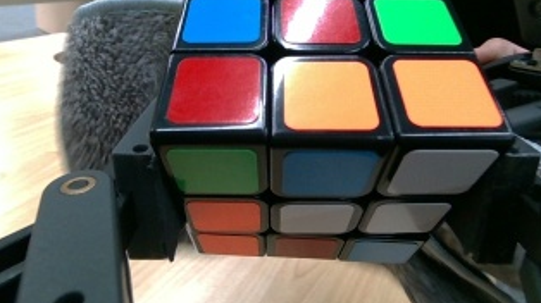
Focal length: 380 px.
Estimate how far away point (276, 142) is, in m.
0.07
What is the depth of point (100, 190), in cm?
6.9
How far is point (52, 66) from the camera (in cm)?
45.0
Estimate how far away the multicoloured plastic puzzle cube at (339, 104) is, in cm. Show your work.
Physical size ≈ 6.5 cm
Opposite edges: (158, 98), (499, 111)
Apparent size = √((499 − 158)² + (111 − 98)²) = 341 px
Depth = focal length × physical size / apparent size = 380 × 6.5 / 341 = 7.2 cm
